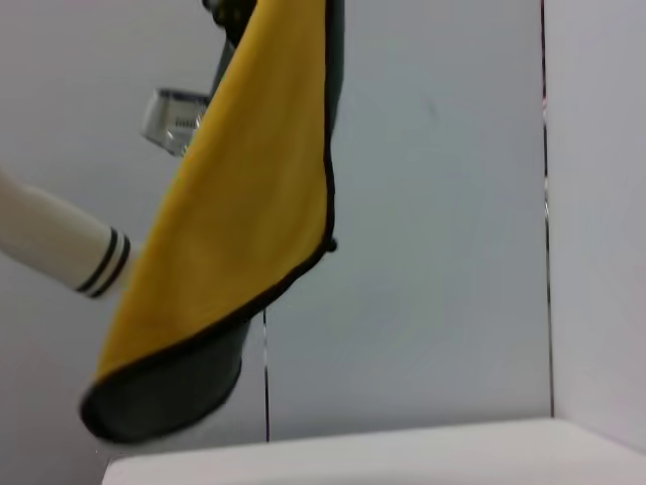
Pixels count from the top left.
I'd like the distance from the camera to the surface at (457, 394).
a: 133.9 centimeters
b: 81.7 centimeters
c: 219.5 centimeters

b

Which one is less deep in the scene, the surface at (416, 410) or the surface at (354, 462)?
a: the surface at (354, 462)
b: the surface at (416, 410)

a

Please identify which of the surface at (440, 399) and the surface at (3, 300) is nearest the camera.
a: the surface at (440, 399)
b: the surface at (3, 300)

b

